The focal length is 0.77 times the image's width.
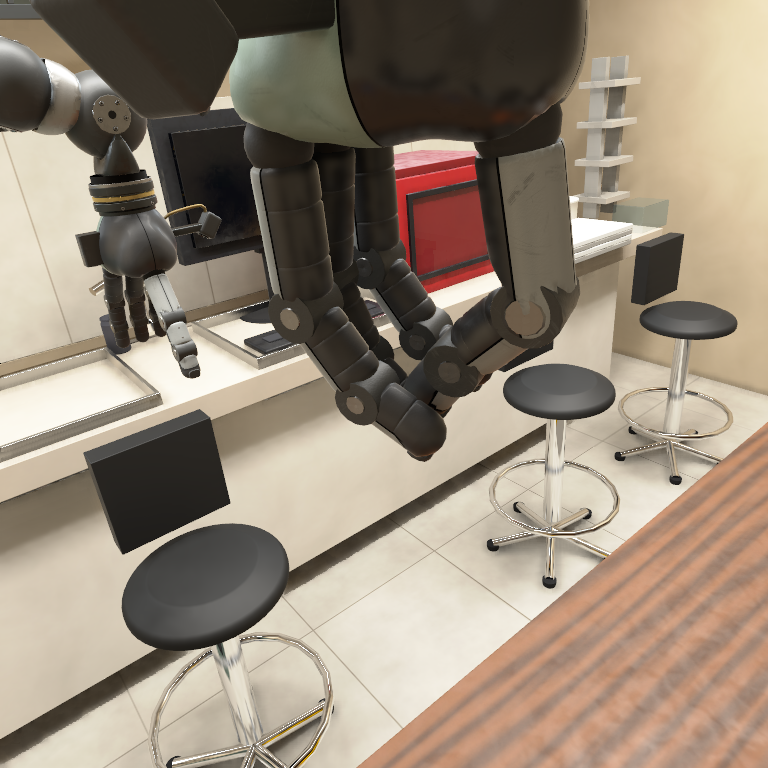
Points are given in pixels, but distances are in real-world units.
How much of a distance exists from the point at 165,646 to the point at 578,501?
5.903 ft

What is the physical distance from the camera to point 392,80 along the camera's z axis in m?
0.131

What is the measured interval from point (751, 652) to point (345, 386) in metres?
1.053

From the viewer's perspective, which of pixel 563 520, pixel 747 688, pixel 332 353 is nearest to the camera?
pixel 332 353

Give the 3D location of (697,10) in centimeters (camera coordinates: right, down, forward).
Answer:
(146.4, -174.4, 280.0)

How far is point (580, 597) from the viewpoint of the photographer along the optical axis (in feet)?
3.533

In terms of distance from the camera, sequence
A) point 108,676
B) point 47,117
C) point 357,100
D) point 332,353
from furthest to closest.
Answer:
point 108,676 → point 47,117 → point 332,353 → point 357,100

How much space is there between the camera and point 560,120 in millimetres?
151

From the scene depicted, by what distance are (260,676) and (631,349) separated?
2.857 meters

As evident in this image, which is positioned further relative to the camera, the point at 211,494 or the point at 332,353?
the point at 211,494

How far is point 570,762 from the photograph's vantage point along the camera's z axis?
32.25 inches

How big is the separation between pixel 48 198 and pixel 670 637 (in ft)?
7.056

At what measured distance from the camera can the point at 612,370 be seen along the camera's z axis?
354.9 cm

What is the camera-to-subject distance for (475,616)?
6.526ft

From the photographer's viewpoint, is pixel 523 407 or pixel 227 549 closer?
pixel 227 549

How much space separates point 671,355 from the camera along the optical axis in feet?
11.414

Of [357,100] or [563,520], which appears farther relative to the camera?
[563,520]

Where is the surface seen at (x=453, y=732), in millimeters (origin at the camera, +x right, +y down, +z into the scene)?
(101, 506, 871)

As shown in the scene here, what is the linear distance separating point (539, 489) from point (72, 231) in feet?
6.772

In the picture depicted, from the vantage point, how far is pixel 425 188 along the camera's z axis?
6.799 ft

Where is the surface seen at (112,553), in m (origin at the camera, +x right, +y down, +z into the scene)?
(-0.745, 0.465, 1.644)

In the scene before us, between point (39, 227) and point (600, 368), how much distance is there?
2.488 m

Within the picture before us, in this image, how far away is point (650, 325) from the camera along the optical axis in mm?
2409
